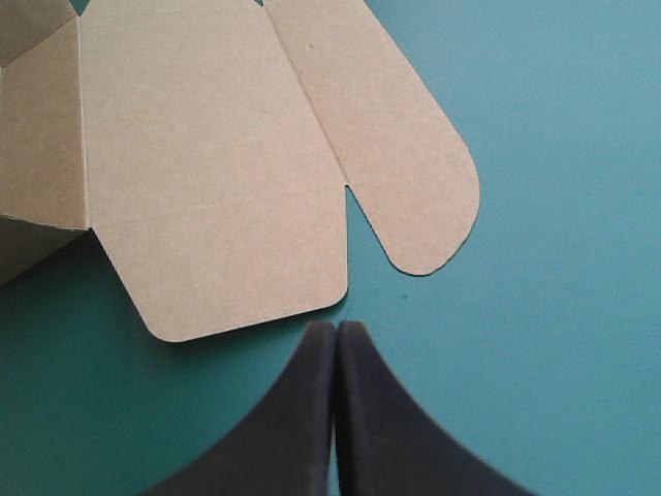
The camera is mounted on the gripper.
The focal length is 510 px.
Q1. Please tell me the depth of the spot at pixel <216, 333> as seen from the camera.
1: 15.1cm
2: 7.3cm
3: 31.0cm
4: 3.6cm
A1. 3: 31.0cm

Q2. What distance is the spot at pixel <412, 343> from the camera at?
1: 31.1cm
2: 17.6cm
A2. 1: 31.1cm

Q3. How far apart, point to point, are the spot at pixel <436, 70> and the spot at pixel <494, 100>?
1: 8.8cm
2: 4.4cm
3: 3.2cm
4: 6.2cm
A3. 4: 6.2cm

Q4. At what distance from the camera does the spot at pixel <627, 385> appear?
1: 14.2cm
2: 117.9cm
3: 58.3cm
4: 28.8cm
A4. 4: 28.8cm

Q5. what depth is the spot at pixel <282, 103> at
1: 5.5cm
2: 43.3cm
3: 21.8cm
4: 10.9cm
A5. 2: 43.3cm

